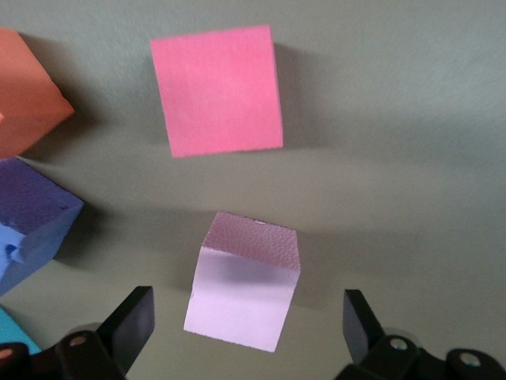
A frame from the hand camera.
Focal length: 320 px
**For the orange block at x=34, y=106 to have a smaller x coordinate than the pink block at x=217, y=83, which way must the x-axis increase across the image: right or left? Answer in JSON.**
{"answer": "right"}

**Sweeping your eyes across this photo in one direction, from which side, right or left, should you start so that the pink block at x=217, y=83 is seen before the orange block at x=34, y=106? Answer in JSON.**
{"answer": "right"}

